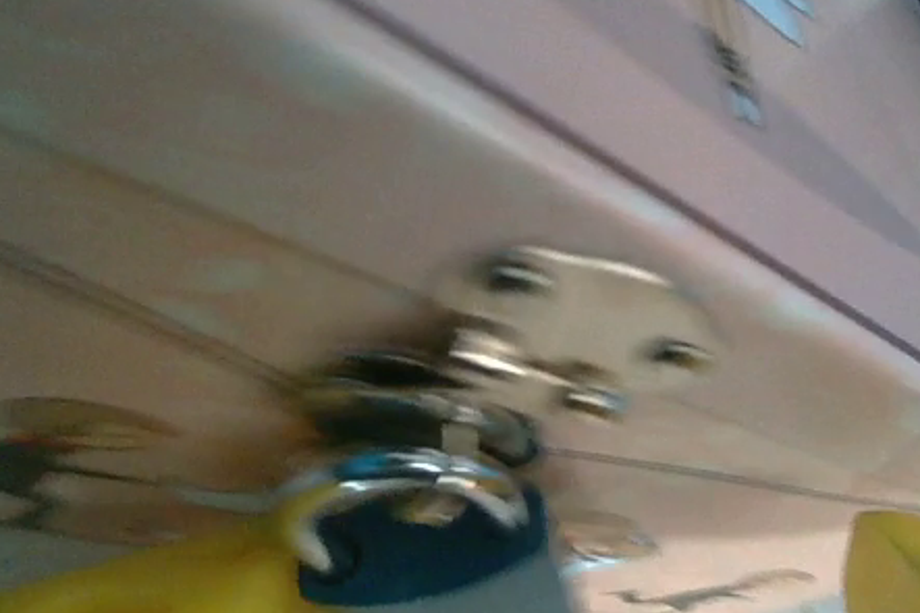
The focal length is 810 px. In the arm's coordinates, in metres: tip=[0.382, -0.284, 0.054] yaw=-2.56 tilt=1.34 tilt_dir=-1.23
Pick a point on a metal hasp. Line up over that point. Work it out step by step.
Metal hasp: pixel (582, 339)
Spot straight below the gripper: (592, 551)
Gap right in the picture ≈ -0.030 m
Gap up in the picture ≈ 0.000 m
Picture right, in the arm's axes = (cos(yaw), sin(yaw)) = (cos(-2.56), sin(-2.56)) = (-0.836, -0.549)
Picture up, in the arm's axes = (-sin(yaw), cos(yaw)) = (0.549, -0.836)
Move = gap right * picture right + gap up * picture up = -0.030 * (-0.836, -0.549) + 0.000 * (0.549, -0.836) = (0.025, 0.016) m
Target = tip + move = (0.382, -0.284) + (0.025, 0.016) = (0.407, -0.268) m
Length of the move = sqrt(0.025^2 + 0.016^2) = 0.030 m
Lined up before moving (within 0.02 m)? 0.030 >= 0.02, so no
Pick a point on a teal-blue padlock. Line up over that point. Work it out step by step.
Teal-blue padlock: pixel (426, 566)
Spot straight below the gripper: (592, 551)
Gap right in the picture ≈ -0.023 m
Gap up in the picture ≈ -0.009 m
Picture right, in the arm's axes = (cos(yaw), sin(yaw)) = (cos(-2.56), sin(-2.56)) = (-0.836, -0.549)
Picture up, in the arm's axes = (-sin(yaw), cos(yaw)) = (0.549, -0.836)
Move = gap right * picture right + gap up * picture up = -0.023 * (-0.836, -0.549) + (-0.009) * (0.549, -0.836) = (0.014, 0.020) m
Target = tip + move = (0.382, -0.284) + (0.014, 0.020) = (0.396, -0.264) m
Length of the move = sqrt(0.014^2 + 0.020^2) = 0.024 m
Lined up before moving (within 0.02 m)? 0.024 >= 0.02, so no
